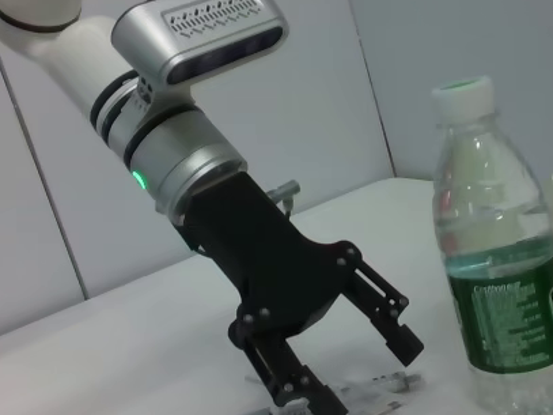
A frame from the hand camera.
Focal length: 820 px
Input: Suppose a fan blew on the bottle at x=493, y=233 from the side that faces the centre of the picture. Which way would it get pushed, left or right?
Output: right
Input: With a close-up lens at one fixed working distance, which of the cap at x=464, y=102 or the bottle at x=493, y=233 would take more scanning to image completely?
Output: the bottle
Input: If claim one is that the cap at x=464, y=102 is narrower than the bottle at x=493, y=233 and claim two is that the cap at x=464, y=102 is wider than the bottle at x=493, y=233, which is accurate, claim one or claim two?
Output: claim one
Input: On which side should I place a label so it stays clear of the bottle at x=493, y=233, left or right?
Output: left
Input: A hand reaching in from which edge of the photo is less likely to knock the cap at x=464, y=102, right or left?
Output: left
